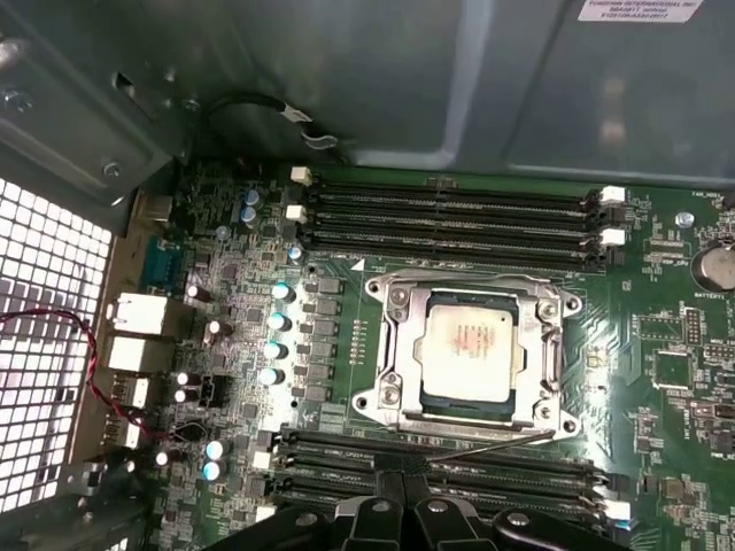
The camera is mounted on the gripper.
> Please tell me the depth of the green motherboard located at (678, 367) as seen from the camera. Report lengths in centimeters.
Somewhere near 20.5 centimeters.
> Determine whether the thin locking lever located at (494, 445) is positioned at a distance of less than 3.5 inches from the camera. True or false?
False
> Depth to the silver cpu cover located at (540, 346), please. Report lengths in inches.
It's roughly 8.1 inches from the lens.
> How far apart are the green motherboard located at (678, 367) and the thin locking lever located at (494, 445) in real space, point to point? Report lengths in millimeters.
I get 91 millimeters.
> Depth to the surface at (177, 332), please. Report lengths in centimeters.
That's 21.5 centimeters.
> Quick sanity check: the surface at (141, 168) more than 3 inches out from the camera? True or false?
True
